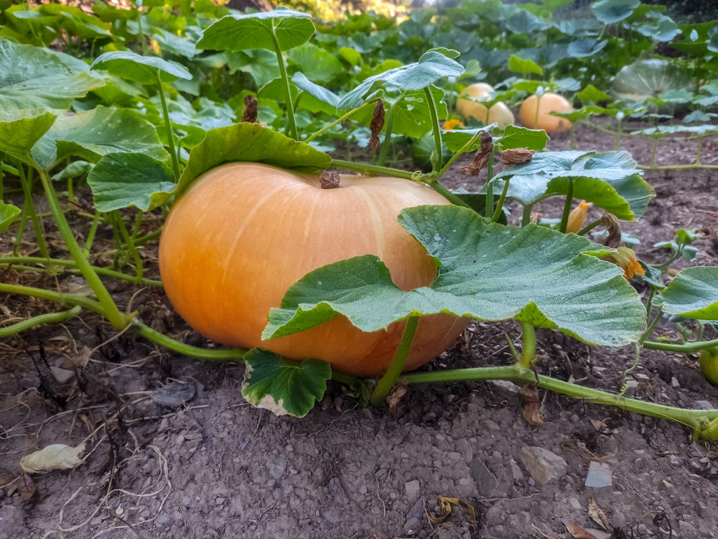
Edge to edge, how wide is the small stone on soil at (173, 394)?
A: 6.0cm B: 0.6cm C: 2.8cm D: 1.4cm
C: 2.8cm
In the real world, how long is the orange pumpkin at (282, 247)?
A: 62.2cm B: 32.3cm
B: 32.3cm
Estimate how far from the lens the orange pumpkin at (282, 247) is.
A: 266.6cm B: 123.0cm C: 26.2cm D: 56.7cm
D: 56.7cm
The dried leaf fragment at (52, 458) length?
A: 3.7cm B: 6.4cm
B: 6.4cm
The pebble at (542, 463) length?
A: 5.2cm B: 10.6cm
A: 5.2cm
From end to end, how long is the small stone on soil at (173, 394)?
A: 10.1cm B: 2.3cm C: 4.8cm D: 1.1cm
C: 4.8cm
what depth is the green vine stem at (80, 256) at
A: 122.1cm B: 470.3cm C: 62.2cm D: 239.6cm
C: 62.2cm
